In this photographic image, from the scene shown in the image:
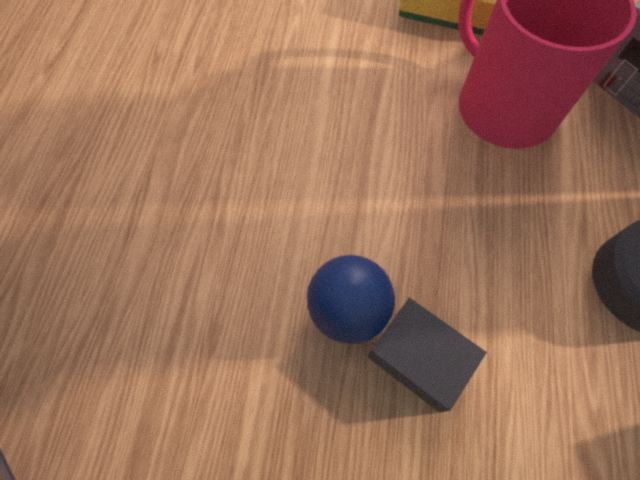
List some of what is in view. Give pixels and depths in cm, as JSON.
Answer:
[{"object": "ball", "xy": [350, 299], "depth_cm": 25.7}]

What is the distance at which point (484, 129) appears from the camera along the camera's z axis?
357mm

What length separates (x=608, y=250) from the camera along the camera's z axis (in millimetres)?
301

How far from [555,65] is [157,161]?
299mm

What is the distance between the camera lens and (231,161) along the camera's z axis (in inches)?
14.28

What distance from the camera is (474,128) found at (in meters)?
0.366

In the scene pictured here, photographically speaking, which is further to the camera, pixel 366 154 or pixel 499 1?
pixel 366 154

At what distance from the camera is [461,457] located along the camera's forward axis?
273 millimetres

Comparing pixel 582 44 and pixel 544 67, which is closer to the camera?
pixel 544 67

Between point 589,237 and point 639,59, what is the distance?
14.8 centimetres

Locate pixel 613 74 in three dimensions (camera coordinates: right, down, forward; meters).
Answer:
(0.245, -0.138, 0.370)

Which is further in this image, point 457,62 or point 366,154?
point 457,62

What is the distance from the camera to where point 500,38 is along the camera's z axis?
0.295 m

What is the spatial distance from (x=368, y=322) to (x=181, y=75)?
0.940 ft

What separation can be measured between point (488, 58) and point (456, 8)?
114 millimetres

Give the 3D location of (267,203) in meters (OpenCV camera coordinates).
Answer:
(-0.041, -0.029, 0.347)

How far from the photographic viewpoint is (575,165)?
0.355 m

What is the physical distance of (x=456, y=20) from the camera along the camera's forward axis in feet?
1.336
